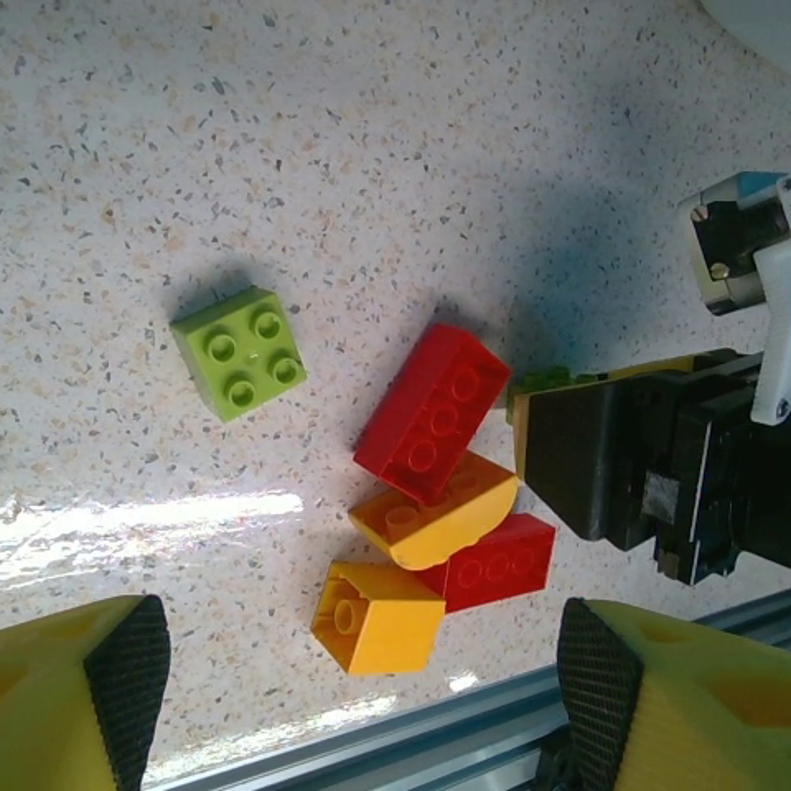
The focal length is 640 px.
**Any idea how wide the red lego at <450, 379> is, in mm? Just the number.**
37

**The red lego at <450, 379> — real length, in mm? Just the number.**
63

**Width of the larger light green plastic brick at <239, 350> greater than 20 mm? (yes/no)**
Yes

